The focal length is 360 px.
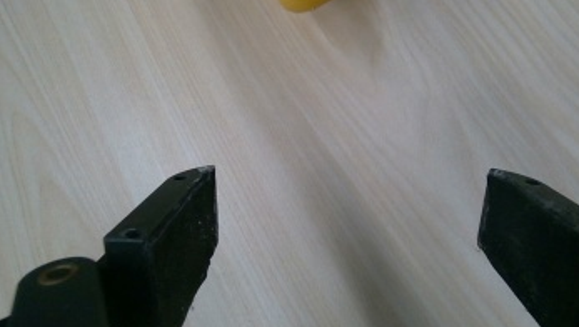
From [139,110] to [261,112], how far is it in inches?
2.51

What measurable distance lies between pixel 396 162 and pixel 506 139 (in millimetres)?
52

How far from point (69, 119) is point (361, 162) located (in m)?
0.15

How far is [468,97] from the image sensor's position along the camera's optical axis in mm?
166

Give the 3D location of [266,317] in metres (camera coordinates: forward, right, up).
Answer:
(0.161, -0.010, -0.068)

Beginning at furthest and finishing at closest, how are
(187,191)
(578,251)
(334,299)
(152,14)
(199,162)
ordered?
(152,14), (199,162), (334,299), (187,191), (578,251)

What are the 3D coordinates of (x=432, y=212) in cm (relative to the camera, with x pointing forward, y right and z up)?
(15.9, 6.4, -2.2)

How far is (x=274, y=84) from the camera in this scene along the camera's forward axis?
182mm

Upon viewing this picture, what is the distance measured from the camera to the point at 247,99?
0.599ft

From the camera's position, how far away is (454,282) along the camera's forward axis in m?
0.15

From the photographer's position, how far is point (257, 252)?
16.7 cm

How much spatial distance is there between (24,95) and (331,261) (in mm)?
184

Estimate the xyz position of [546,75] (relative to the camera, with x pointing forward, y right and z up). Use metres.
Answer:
(0.162, 0.122, 0.041)

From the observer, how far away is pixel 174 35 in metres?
0.20

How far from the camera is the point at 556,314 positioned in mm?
68

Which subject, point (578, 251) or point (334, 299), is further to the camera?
point (334, 299)

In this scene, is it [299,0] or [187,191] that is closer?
[187,191]

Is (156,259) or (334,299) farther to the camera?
(334,299)

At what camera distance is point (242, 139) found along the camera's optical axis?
0.18 meters

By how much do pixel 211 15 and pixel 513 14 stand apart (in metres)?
0.15

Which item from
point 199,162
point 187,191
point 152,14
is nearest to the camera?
point 187,191

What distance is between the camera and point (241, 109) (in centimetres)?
18.2
